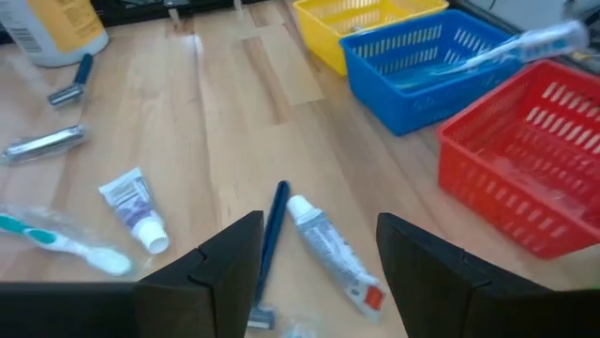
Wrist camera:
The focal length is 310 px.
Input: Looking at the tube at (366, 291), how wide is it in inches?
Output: About 0.8 inches
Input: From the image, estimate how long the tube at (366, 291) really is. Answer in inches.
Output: About 3.9 inches
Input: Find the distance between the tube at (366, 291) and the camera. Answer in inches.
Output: About 7.0 inches
